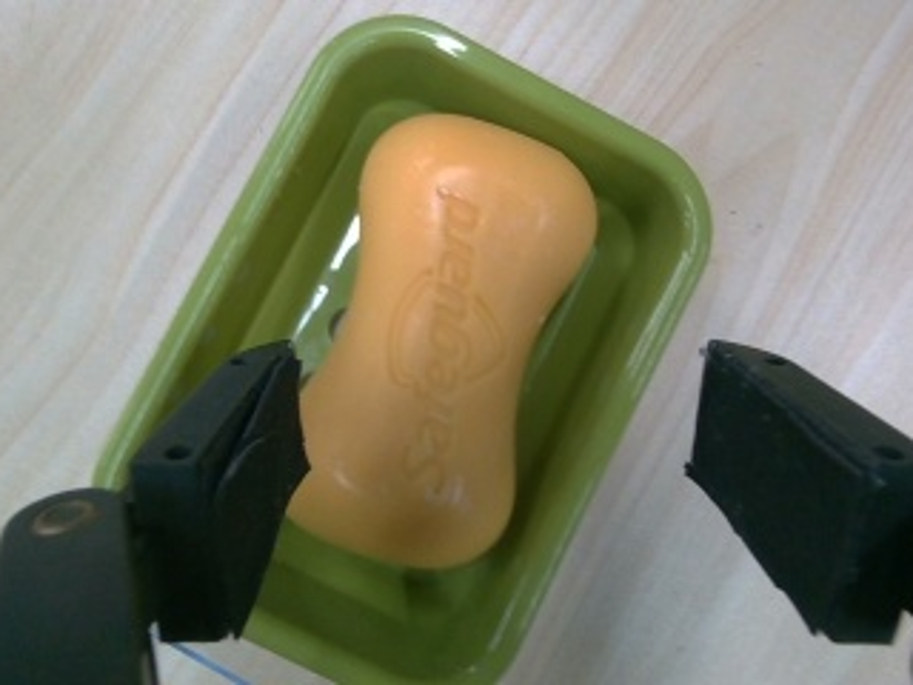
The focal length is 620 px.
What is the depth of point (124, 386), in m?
0.151
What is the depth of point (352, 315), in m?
0.125
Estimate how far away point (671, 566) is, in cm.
16.3
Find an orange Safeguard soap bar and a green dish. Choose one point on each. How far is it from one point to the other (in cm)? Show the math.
Orange Safeguard soap bar: at (475, 195), depth ≈ 12.1 cm
Green dish: at (372, 620), depth ≈ 13.9 cm
Offset in the image plane ≈ 9.4 cm
Depth offset = 13.9 − 12.1 = 1.8 cm
Distance = √(offset in the image plane² + depth offset²) = √(9.4² + 1.8²) = 9.6 cm
